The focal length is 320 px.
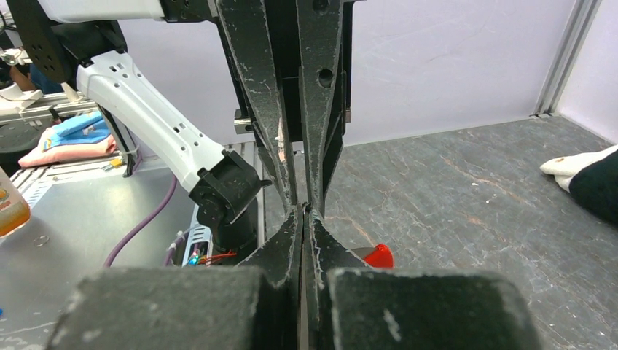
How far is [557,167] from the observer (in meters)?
0.527

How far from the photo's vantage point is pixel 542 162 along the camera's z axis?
59.8 cm

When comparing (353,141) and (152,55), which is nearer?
(152,55)

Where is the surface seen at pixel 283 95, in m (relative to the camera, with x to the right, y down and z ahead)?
(-0.013, -0.044, 0.171)

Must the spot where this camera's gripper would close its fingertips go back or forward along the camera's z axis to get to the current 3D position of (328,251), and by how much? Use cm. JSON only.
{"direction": "back", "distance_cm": 6.0}

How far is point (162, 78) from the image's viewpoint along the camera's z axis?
0.643 metres

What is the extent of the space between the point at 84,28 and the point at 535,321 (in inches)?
24.80

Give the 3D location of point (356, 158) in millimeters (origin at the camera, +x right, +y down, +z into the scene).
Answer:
(104, -37, 663)

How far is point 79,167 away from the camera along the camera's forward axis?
0.731 metres

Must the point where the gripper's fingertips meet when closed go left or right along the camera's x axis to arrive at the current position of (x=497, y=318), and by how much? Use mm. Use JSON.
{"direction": "right", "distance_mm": 20}

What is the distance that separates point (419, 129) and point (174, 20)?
26.24 inches

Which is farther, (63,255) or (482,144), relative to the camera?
(482,144)

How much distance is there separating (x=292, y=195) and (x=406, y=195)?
0.442 m

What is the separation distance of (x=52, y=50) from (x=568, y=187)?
0.746 meters

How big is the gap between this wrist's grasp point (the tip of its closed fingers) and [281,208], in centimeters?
41.9

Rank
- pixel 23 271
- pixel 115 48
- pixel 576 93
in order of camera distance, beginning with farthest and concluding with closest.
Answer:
pixel 576 93 → pixel 23 271 → pixel 115 48

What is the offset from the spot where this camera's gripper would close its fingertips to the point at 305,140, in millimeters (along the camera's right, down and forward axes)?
(1, -35, 8)

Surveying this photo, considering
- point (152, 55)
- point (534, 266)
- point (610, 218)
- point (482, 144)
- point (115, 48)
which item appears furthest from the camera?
point (482, 144)

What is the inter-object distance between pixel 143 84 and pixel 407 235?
42.8cm

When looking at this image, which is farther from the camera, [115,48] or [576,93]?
[576,93]

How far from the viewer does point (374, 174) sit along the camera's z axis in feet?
2.021

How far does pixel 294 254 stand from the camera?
0.287 feet

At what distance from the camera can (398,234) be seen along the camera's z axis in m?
0.490

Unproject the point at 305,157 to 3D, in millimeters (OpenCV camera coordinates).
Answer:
(-1, -10, 159)

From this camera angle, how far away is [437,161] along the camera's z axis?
632 millimetres

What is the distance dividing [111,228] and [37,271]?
0.115 meters

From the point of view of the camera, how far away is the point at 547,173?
0.545 metres
